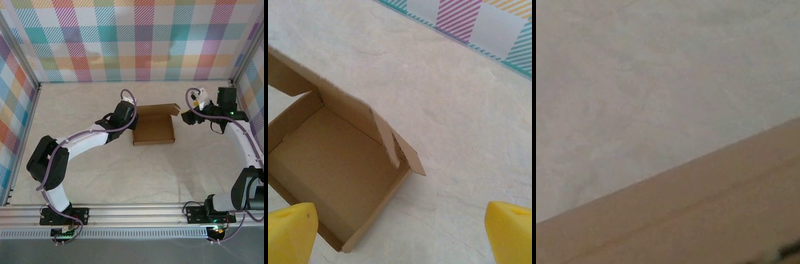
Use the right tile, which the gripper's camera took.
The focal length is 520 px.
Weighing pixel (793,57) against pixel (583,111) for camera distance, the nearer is pixel (583,111).
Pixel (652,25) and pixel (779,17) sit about 75 millimetres from each other.
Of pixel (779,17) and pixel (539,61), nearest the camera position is pixel (539,61).
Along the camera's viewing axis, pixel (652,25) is 310 millimetres out.
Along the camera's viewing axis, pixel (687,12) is 319 millimetres out.
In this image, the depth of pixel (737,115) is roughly 289 millimetres.
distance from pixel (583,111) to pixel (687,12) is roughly 93 millimetres
